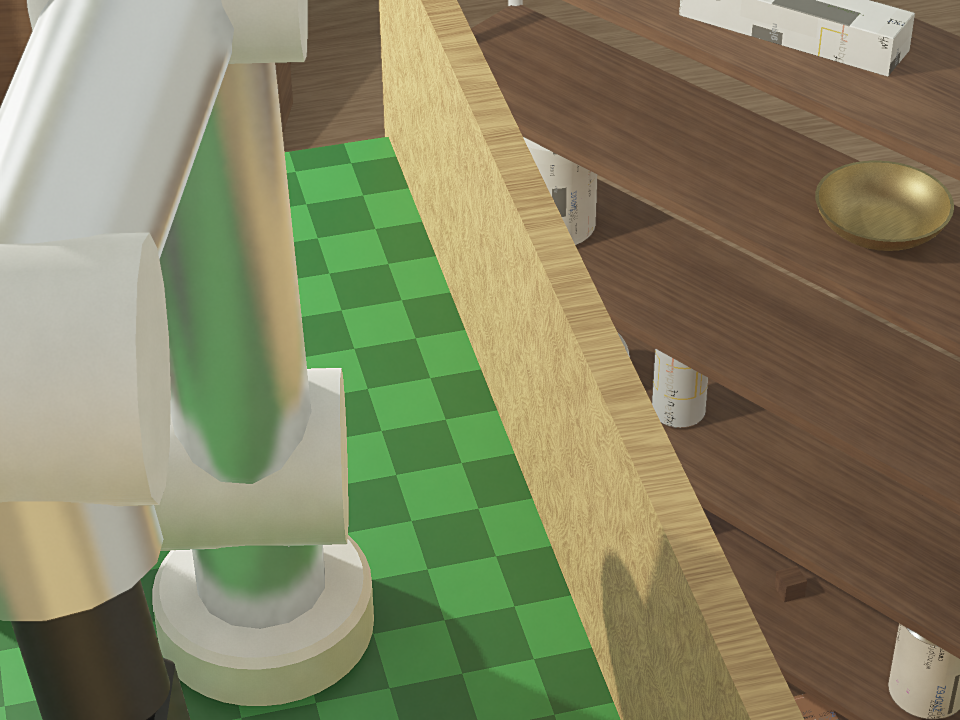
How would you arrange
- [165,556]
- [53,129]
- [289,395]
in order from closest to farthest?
[53,129] < [289,395] < [165,556]

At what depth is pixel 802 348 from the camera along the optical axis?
1.946 meters

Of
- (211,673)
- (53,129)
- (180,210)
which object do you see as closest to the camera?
(53,129)

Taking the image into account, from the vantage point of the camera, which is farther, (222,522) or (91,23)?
(222,522)

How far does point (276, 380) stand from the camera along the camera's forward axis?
3.014ft

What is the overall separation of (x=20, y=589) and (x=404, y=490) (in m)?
0.521

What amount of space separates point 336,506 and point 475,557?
165mm

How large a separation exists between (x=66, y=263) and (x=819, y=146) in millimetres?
1361

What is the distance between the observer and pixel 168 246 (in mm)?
838

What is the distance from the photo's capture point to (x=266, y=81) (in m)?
0.788

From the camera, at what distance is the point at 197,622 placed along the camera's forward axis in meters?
1.042

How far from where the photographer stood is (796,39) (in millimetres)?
1728

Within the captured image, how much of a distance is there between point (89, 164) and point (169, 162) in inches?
1.27

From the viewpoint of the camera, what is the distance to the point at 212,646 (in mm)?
1030

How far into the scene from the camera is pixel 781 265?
1795 mm

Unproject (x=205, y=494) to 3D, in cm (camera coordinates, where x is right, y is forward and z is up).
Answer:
(-12.5, 97.0, -6.1)

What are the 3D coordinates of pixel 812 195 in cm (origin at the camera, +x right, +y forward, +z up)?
(29.0, 185.4, 14.4)

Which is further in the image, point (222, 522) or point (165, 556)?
point (165, 556)

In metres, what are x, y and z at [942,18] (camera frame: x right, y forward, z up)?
(0.723, 3.319, 0.534)

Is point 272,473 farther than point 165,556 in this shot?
No

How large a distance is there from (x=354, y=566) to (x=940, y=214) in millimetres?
891

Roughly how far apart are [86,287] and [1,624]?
0.512 metres

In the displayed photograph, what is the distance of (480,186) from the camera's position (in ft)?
3.781
